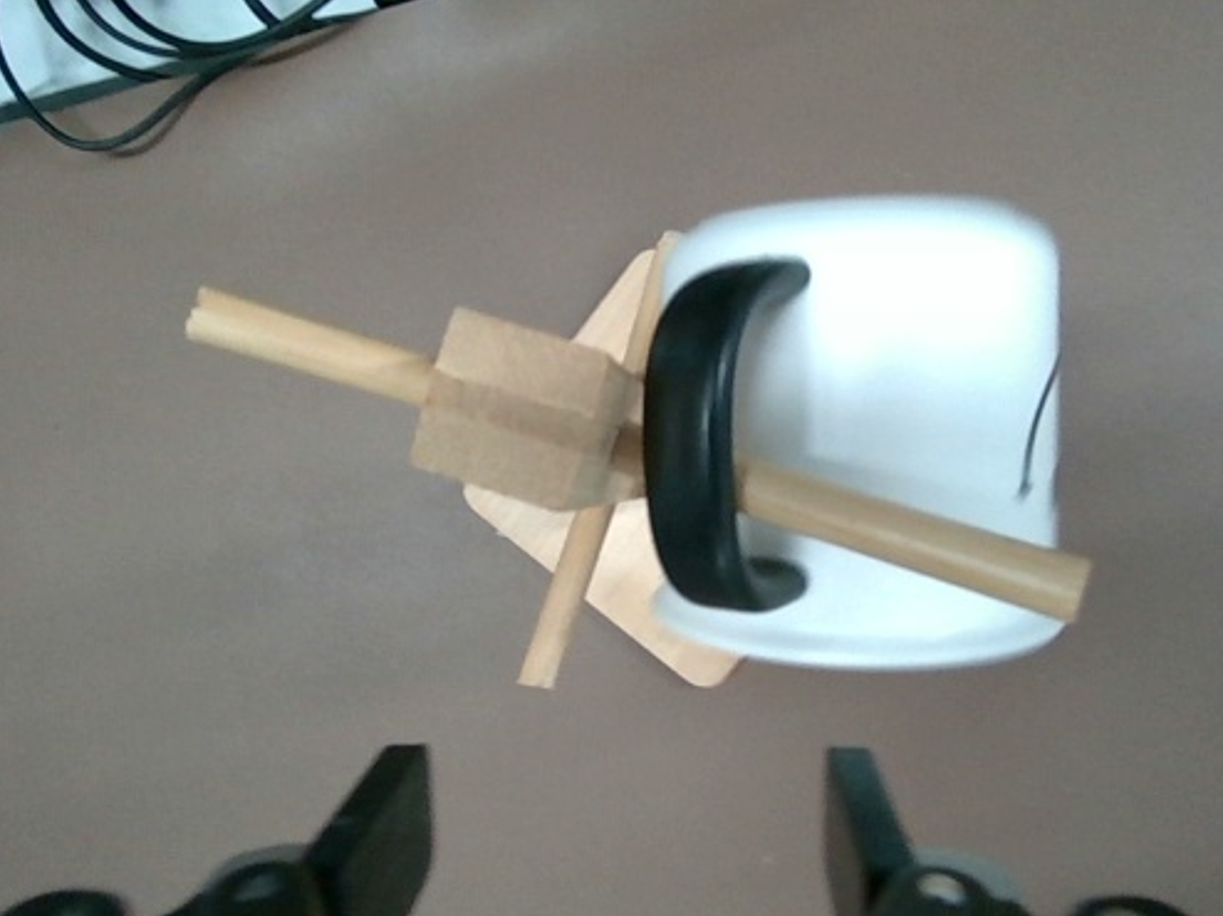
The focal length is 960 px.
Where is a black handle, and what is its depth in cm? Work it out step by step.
Location: (691, 496)
Opposite edges: (722, 607), (727, 268)
Size in the image = sqrt((727 - 722)^2 + (607 - 268)^2) = 339 px
True size: about 5.5 cm
Distance from the camera = focal length * true size / size in the image = 960 * 5.5 / 339 = 15.6 cm
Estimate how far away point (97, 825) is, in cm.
49.7
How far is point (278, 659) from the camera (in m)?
0.493
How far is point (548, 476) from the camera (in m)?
0.142
